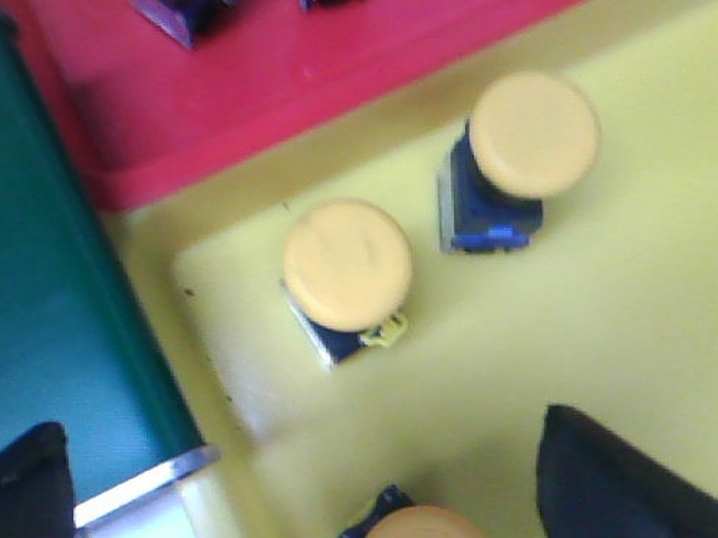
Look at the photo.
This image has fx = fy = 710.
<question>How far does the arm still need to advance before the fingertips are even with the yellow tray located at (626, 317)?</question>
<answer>6.1 in</answer>
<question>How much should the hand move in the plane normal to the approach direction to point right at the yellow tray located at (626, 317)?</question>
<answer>Right 4.8 in; down 1.6 in</answer>
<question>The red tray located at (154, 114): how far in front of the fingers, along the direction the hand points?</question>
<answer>7.8 in</answer>
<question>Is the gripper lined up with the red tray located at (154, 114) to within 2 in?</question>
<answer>No</answer>
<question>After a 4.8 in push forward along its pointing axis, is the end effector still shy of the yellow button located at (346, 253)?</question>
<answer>No</answer>
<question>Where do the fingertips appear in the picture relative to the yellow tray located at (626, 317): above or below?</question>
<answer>Below</answer>
